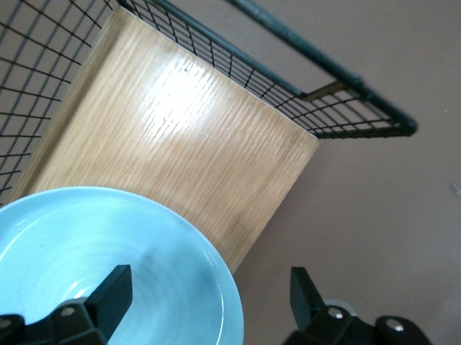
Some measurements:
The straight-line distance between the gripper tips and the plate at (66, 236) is 9.6 centimeters.
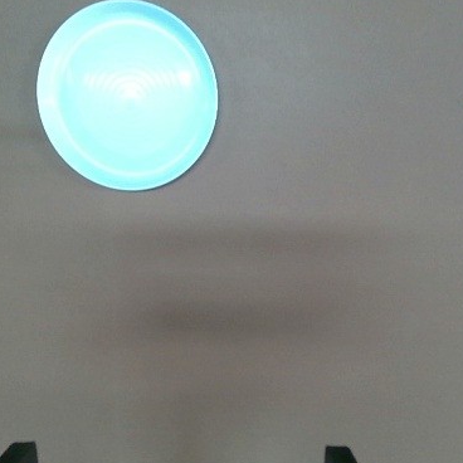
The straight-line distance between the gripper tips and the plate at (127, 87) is 44.4 centimeters.
